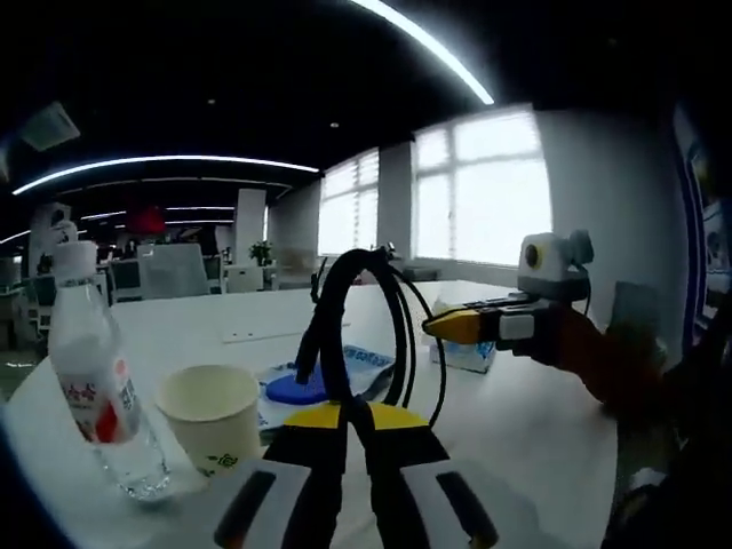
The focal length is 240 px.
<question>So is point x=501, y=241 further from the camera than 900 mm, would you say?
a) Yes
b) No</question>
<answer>a)</answer>
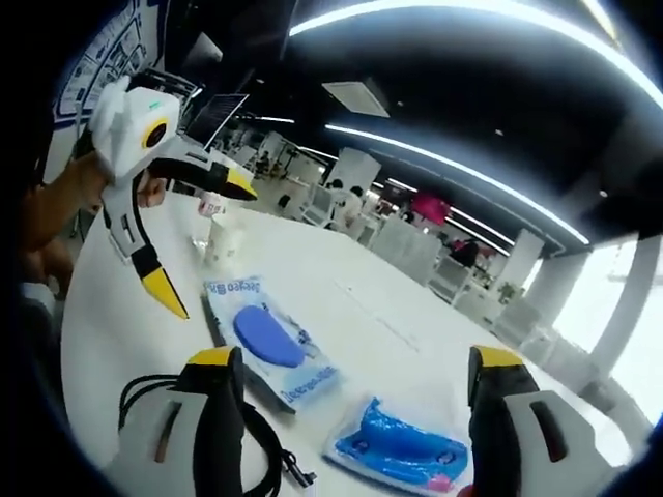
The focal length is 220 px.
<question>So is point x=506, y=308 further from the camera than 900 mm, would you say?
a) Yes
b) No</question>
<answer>a)</answer>
